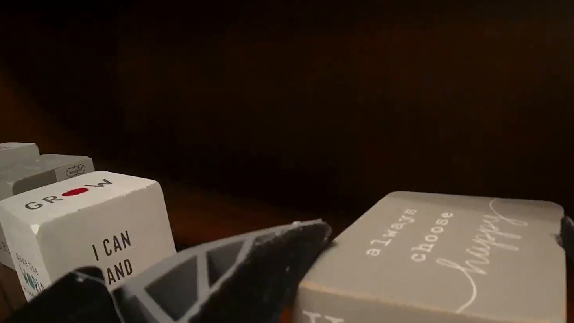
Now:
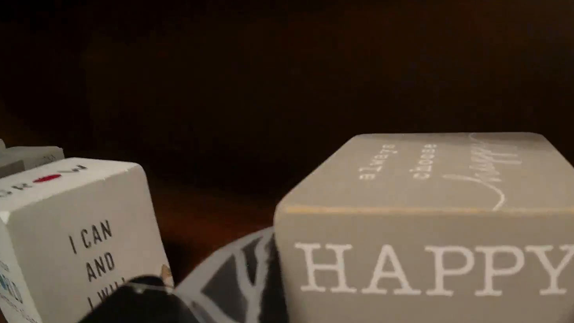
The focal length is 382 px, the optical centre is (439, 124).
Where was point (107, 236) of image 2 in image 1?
[127, 245]
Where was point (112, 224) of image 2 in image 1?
[131, 235]
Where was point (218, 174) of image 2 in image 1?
[239, 180]
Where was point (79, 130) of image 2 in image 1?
[110, 131]
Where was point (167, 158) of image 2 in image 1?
[192, 162]
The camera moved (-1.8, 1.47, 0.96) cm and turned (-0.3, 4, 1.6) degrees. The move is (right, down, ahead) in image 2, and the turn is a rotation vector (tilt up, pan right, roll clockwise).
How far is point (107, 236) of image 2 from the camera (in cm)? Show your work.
Match in image 1: (127, 245)
Lens distortion: too large to triangulate
Depth by eye ≈ 15.4 cm
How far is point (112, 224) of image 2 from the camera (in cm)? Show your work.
Match in image 1: (131, 235)
Lens distortion: too large to triangulate
Depth by eye ≈ 15.7 cm
